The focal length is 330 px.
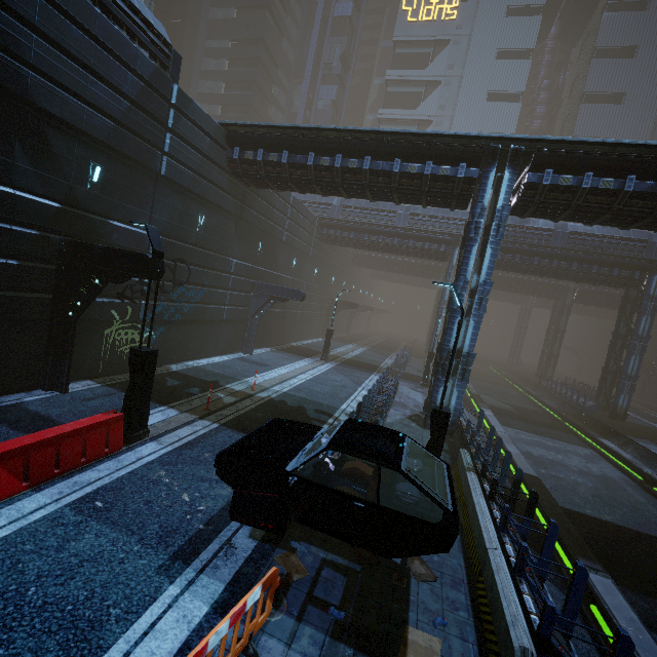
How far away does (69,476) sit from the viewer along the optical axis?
6914mm

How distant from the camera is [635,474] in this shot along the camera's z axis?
16.4 metres

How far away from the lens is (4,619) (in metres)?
4.09

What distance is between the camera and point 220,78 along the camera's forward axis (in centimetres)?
4284

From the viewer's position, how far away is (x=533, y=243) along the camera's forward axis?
1002 inches

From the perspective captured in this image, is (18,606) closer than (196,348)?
Yes

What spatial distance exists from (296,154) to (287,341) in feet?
57.5

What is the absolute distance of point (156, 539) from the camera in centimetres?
574

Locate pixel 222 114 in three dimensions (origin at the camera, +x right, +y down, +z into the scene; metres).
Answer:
(-14.10, -28.40, 43.59)

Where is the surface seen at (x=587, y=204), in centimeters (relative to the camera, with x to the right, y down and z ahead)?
(1012, -483, 1283)

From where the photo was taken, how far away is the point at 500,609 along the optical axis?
4832mm

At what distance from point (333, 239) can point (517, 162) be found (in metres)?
19.6

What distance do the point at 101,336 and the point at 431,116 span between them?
5713cm

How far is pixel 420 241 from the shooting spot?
28828 millimetres

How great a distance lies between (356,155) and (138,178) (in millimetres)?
9111

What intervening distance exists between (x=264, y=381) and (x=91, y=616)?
41.0ft

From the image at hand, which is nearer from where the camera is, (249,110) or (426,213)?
(426,213)

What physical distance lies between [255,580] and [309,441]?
2.32 meters

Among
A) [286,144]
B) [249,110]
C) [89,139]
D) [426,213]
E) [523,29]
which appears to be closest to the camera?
[89,139]

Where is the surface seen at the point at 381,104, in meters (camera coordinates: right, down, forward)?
(9.11, -38.64, 56.59)

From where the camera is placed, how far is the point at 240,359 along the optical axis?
20.3 m

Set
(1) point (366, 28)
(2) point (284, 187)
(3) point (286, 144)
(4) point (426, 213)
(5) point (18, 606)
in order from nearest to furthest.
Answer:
(5) point (18, 606) < (3) point (286, 144) < (2) point (284, 187) < (4) point (426, 213) < (1) point (366, 28)

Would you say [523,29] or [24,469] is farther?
[523,29]
